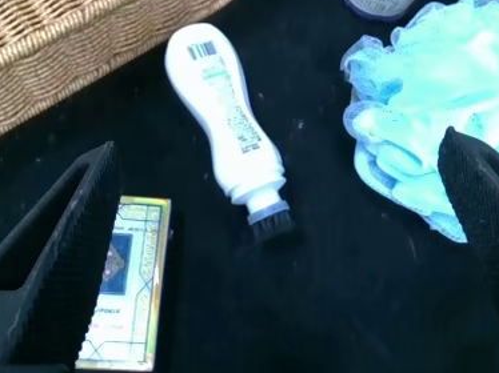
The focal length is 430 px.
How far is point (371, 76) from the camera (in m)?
0.254
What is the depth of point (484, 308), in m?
0.281
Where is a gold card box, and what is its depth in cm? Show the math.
Location: (127, 280)
Edges: (115, 371), (137, 196)
Span in the image = √((137 - 115)² + (371 - 196)²) = 176 px
Physical span ≈ 9.6 cm
Distance = focal length × physical span / span in the image = 430 × 9.6 / 176 = 23.5 cm
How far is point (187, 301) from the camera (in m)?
0.260
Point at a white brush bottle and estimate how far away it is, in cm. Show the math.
Location: (226, 127)
Edges: (185, 26), (267, 217)
Span in the image = √((267 - 185)² + (217 - 26)²) = 208 px
Physical span ≈ 13.7 cm
Distance = focal length × physical span / span in the image = 430 × 13.7 / 208 = 28.3 cm
